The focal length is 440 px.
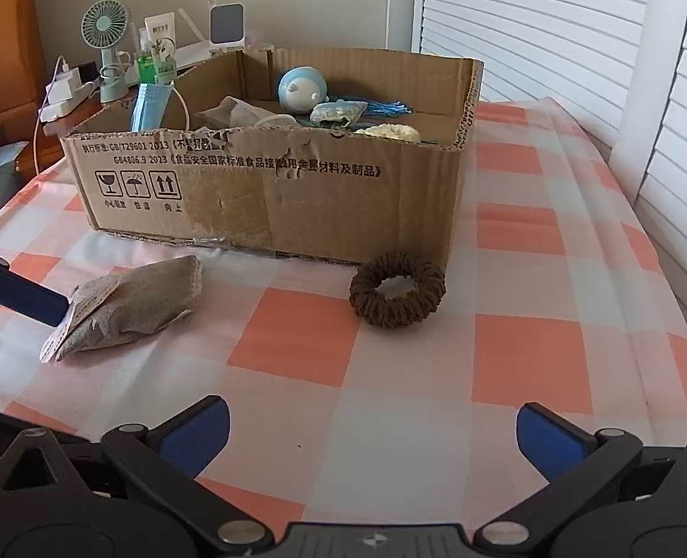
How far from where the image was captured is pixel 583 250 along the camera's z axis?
0.256m

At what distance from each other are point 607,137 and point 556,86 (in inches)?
4.70

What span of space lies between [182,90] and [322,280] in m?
0.247

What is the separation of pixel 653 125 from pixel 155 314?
1.348ft

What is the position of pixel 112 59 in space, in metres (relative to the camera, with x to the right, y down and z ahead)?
(-0.462, -0.437, 0.726)

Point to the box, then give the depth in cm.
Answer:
(329, 200), 22.6 cm

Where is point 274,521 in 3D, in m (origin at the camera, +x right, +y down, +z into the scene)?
(-0.027, 0.087, 0.145)

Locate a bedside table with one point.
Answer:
(89, 110)

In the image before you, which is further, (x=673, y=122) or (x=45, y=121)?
(x=45, y=121)

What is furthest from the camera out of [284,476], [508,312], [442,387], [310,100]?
[310,100]

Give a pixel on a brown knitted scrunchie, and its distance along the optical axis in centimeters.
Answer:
[397,291], 22.6 centimeters

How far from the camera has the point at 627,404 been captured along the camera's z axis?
16.9 cm

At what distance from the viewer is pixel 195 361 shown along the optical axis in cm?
20.5

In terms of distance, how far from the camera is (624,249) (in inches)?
10.12

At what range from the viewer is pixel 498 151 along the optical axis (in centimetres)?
36.6

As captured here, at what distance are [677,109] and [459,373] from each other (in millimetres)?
307

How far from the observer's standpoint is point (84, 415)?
0.587 feet

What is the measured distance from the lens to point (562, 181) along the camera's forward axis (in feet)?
1.066

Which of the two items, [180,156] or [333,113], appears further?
[333,113]

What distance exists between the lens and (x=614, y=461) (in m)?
0.070
